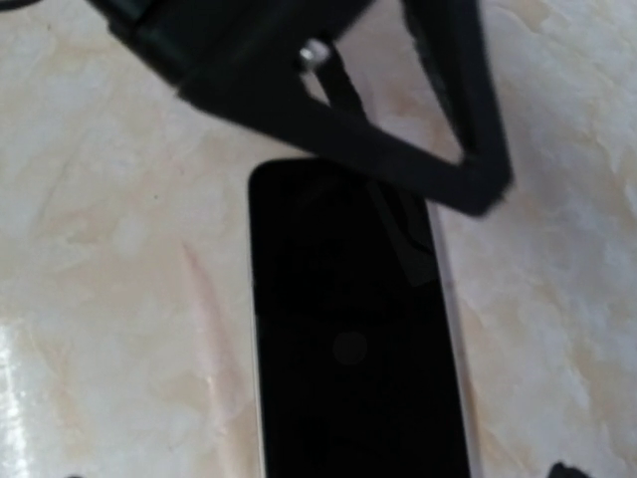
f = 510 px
Looking at this photo, what's the depth of the point at (415, 255) in inches? Roughly is fine. -> 8 inches.
What depth would a depth sensor at the camera report for the point at (241, 49) in inches? Roughly is fine. -> 3 inches.
Depth of the point at (72, 423) from the viewer in inches? Roughly is fine. -> 7 inches.
Which is the far one, the point at (93, 349) or the point at (491, 197)? -> The point at (93, 349).
distance from camera to the point at (600, 300) in inches? Roughly is fine. -> 8 inches.
Tell me if the point at (439, 444) is nearer to the camera than 10 inches. -> Yes.
The point at (415, 255) is how far from the point at (93, 349) in inches? Roughly is fine. -> 5 inches.
